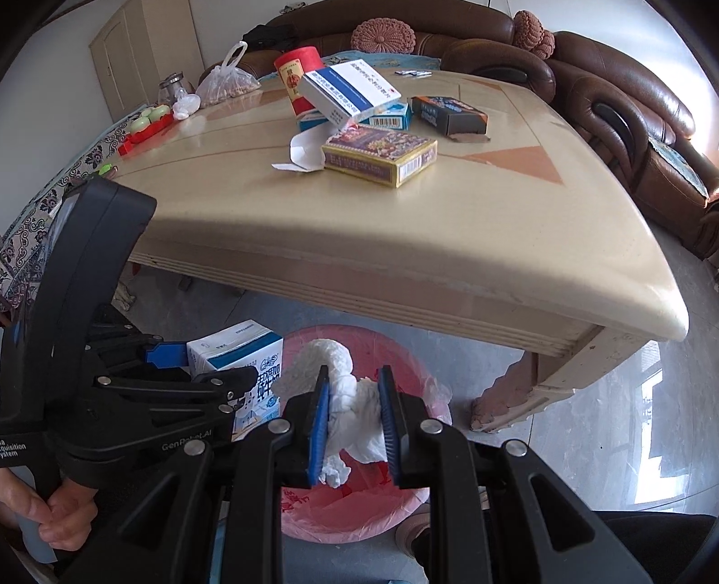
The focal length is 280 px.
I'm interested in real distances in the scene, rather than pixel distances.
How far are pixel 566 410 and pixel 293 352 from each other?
0.605m

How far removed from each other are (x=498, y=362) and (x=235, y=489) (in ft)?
2.101

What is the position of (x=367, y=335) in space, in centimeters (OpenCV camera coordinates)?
(1.0, 5.2, 33.0)

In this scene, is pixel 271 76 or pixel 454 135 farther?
pixel 271 76

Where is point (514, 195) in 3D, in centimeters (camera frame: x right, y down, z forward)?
(11.5, -7.2, 17.5)

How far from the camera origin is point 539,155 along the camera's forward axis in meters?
0.223

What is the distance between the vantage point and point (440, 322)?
0.751 feet

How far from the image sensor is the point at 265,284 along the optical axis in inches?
9.17

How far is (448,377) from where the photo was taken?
56.4 cm

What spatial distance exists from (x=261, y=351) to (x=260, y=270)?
0.064 m

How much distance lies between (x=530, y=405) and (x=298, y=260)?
1.145ft

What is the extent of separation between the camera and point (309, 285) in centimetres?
20.7

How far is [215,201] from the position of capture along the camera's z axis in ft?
0.661

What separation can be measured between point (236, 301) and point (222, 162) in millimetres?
553

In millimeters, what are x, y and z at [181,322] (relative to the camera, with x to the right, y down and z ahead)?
(-538, 88, 714)

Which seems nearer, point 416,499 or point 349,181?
point 349,181

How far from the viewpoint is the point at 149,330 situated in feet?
2.323

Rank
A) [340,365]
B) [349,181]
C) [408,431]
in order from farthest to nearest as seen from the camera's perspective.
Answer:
[349,181] → [340,365] → [408,431]

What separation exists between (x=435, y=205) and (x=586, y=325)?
149 mm

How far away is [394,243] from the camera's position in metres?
0.156

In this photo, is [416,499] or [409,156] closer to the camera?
[409,156]

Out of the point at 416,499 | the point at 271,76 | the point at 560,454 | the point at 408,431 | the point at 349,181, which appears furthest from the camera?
the point at 271,76

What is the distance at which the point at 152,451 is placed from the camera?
0.066m
